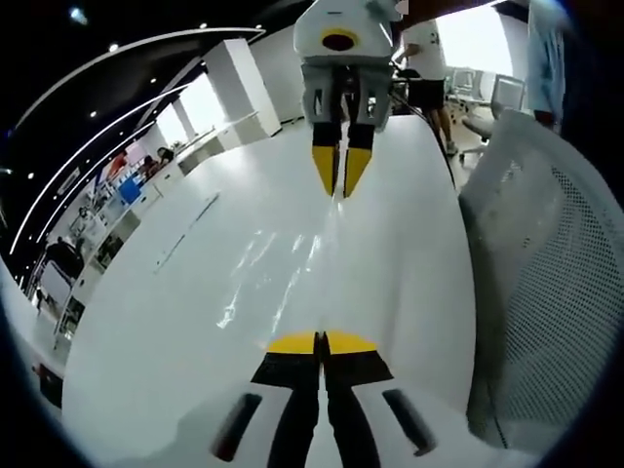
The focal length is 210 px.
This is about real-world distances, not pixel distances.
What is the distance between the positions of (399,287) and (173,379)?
32.3cm

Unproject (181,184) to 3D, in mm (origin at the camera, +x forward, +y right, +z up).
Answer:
(889, -705, 255)

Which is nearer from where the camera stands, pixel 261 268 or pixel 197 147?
pixel 261 268

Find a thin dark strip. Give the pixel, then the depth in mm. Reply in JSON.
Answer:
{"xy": [208, 206], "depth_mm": 521}

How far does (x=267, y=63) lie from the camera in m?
3.367

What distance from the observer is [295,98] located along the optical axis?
390.3cm

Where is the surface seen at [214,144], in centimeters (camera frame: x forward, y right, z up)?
(268.6, -158.6, 137.0)

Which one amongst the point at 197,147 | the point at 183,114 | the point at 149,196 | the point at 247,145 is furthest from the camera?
the point at 183,114

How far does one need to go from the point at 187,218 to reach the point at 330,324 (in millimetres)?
522

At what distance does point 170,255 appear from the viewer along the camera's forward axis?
15.87 inches

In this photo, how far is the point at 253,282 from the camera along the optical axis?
27.1 cm

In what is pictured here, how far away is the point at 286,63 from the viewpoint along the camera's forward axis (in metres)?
3.313

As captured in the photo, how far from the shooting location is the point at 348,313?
20.1cm

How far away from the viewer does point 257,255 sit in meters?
0.307

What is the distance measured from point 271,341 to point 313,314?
2.23 inches

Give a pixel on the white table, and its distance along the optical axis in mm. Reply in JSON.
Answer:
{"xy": [166, 331], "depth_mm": 243}

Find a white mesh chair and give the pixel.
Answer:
(546, 292)

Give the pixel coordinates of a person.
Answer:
(425, 58)

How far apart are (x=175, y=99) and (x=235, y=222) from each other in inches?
254.41

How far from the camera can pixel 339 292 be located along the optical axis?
0.223 meters

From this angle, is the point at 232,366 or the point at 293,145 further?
the point at 293,145

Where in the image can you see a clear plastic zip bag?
(283, 269)
